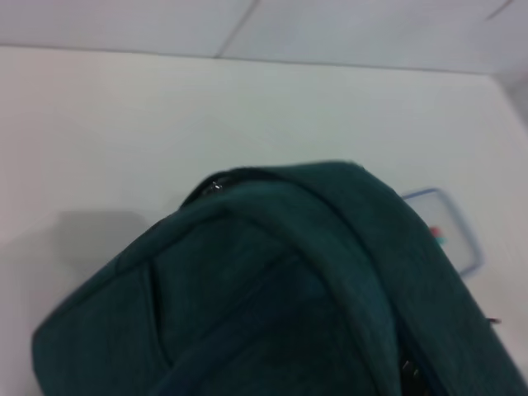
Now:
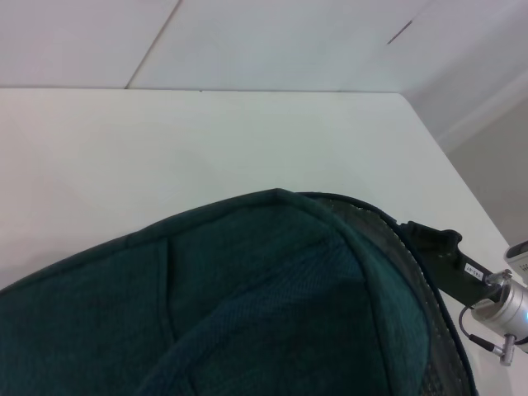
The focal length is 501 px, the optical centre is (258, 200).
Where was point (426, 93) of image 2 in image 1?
[515, 76]
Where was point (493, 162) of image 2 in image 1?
out of view
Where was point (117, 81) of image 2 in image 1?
[206, 50]
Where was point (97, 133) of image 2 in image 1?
[186, 101]
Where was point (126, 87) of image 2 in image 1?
[215, 56]
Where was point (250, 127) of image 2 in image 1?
[332, 102]
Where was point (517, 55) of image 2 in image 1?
out of view
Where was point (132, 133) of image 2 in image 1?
[218, 102]
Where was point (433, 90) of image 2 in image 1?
[523, 73]
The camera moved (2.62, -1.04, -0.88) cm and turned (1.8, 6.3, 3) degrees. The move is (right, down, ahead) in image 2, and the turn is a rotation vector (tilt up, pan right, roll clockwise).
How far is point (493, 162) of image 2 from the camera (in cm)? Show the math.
Same point in image 1: out of view, so can't triangulate
Depth by eye: about 154.4 cm
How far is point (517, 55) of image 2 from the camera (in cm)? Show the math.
Same point in image 1: out of view, so can't triangulate
Depth by eye: about 105.0 cm
